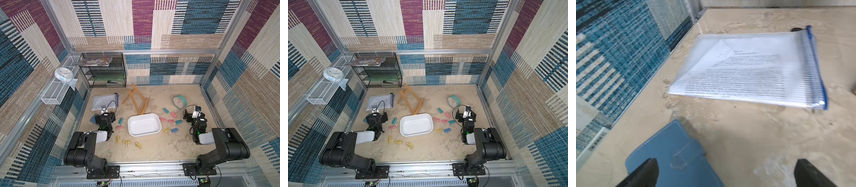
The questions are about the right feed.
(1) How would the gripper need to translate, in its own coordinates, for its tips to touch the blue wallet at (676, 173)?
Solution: Roughly 2.1 inches to the left, 2.2 inches down and 1.3 inches forward.
